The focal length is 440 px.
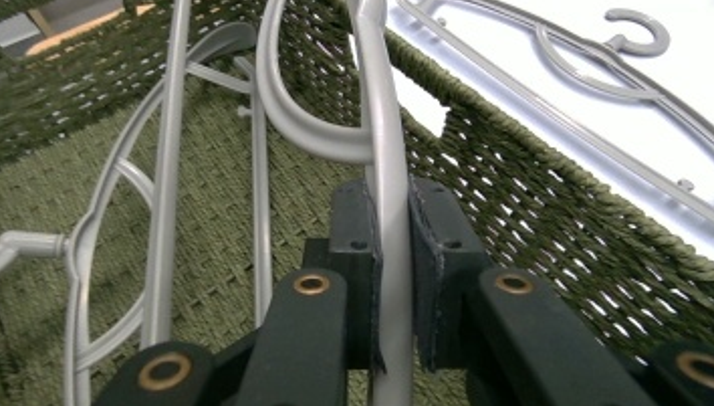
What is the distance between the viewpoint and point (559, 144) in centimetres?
33.4

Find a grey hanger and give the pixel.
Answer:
[384, 150]

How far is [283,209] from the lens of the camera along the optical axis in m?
0.292

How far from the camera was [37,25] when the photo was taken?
49.14 inches

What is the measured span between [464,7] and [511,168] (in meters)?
0.287

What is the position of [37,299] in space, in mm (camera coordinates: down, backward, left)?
(58, -256, 192)

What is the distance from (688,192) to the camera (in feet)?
0.977

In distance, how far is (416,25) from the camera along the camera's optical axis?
406 mm

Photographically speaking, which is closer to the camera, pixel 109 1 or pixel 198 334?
pixel 198 334

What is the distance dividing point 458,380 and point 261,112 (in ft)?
0.730

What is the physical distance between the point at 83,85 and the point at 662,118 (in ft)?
1.456

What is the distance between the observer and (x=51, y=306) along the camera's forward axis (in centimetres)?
25.4

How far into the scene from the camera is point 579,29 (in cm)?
40.8

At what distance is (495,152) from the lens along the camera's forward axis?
20.0 centimetres

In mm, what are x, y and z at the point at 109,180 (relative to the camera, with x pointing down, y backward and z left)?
(-13, -250, 145)

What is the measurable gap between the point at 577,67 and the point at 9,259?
1.395 ft

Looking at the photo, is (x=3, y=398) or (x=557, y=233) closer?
(x=557, y=233)

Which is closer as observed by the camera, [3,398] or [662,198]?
[3,398]
